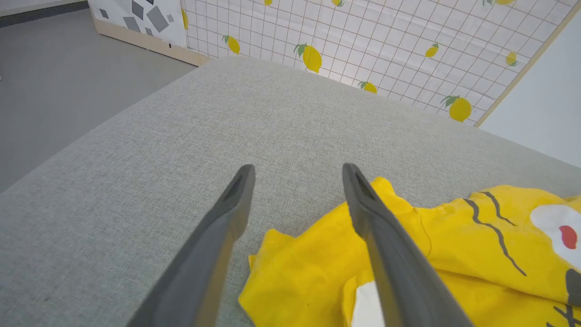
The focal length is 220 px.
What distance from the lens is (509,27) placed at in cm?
63.2

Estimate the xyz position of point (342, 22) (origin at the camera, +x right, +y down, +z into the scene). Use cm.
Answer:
(19.2, -46.4, 77.4)

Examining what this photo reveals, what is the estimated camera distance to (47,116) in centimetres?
71.4

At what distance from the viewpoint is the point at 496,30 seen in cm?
64.6

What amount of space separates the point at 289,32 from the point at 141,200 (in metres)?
0.850

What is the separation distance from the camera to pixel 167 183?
0.189 meters

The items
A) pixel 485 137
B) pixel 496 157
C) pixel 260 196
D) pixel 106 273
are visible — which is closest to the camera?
pixel 106 273

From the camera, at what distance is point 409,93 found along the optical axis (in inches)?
33.34

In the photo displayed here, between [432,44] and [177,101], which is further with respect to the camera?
[432,44]

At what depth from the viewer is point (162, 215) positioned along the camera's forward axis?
6.68 inches

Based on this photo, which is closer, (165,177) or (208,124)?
(165,177)

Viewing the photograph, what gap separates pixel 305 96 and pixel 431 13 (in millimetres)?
660

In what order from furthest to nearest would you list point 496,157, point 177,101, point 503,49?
point 503,49, point 496,157, point 177,101

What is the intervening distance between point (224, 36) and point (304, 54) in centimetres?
35.3

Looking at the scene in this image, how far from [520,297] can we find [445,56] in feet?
2.653

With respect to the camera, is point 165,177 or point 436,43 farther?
point 436,43

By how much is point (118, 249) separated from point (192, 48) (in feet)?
3.542

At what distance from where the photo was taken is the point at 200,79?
1.080 feet

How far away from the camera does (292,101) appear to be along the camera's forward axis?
31.0 centimetres

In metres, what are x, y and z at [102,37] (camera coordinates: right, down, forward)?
(-0.975, -0.624, 1.135)

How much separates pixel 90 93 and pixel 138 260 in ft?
3.252

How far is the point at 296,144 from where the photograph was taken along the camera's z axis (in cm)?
24.5

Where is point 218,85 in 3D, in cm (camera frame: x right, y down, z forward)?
(-10.0, -10.2, 32.2)
